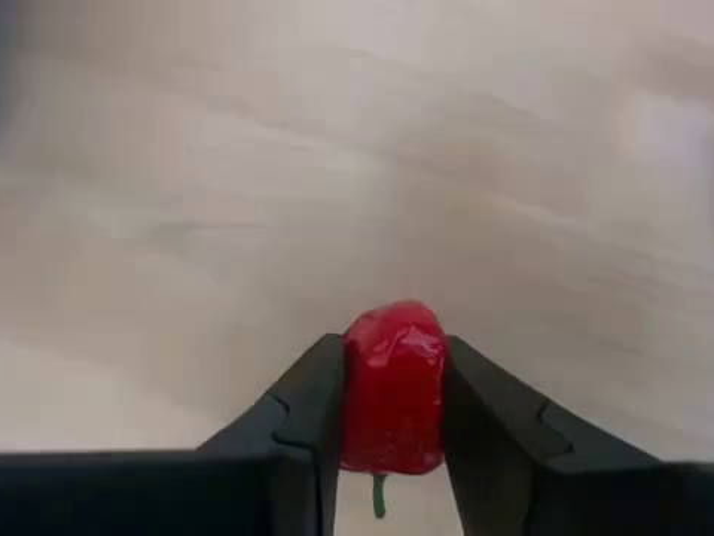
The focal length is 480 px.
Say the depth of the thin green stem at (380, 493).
0.148 m
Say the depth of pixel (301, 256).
0.138 m
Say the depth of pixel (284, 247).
0.139 m
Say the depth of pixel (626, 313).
0.126 m
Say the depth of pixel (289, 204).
0.136 m
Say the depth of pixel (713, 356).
0.124 m
